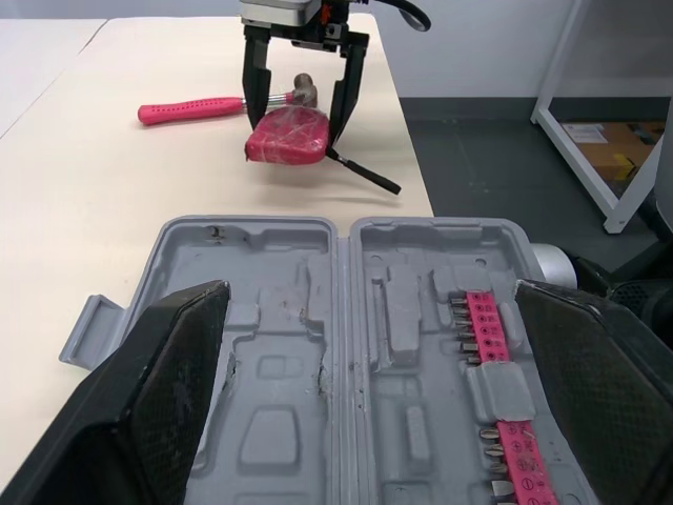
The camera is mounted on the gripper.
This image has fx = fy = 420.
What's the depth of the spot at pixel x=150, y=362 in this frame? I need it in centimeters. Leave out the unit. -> 6.3
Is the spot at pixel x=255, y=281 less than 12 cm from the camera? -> No
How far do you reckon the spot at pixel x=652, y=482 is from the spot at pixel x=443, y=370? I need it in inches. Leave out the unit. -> 6.5
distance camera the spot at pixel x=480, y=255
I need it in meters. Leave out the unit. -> 0.278
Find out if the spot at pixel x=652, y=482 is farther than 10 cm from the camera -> No
